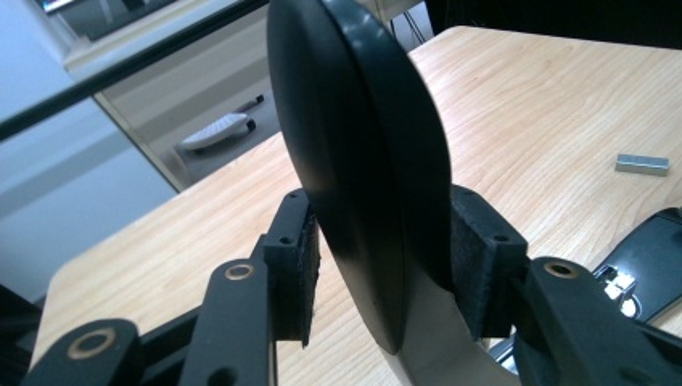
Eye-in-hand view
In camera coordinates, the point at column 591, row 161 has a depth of 33.3 centimeters.
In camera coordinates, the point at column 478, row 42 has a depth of 58.9 centimeters.
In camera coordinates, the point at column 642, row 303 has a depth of 22.3 centimeters.
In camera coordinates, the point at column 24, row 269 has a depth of 129.7 centimeters.
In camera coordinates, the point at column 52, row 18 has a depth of 143.3 centimeters.
